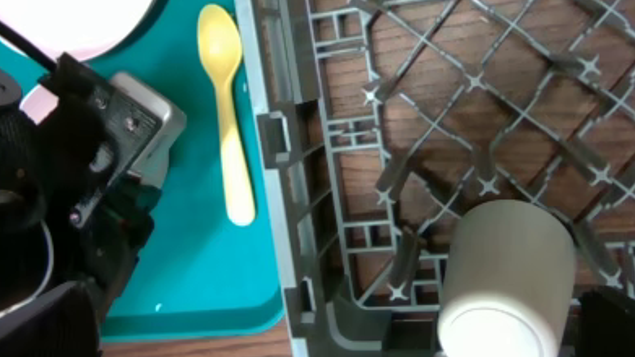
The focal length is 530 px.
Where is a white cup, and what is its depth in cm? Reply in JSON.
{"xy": [507, 292], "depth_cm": 24.8}
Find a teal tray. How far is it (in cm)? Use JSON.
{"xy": [203, 291], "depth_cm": 41.3}
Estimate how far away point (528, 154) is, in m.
0.34
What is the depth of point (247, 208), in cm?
38.6
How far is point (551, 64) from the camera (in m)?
0.33
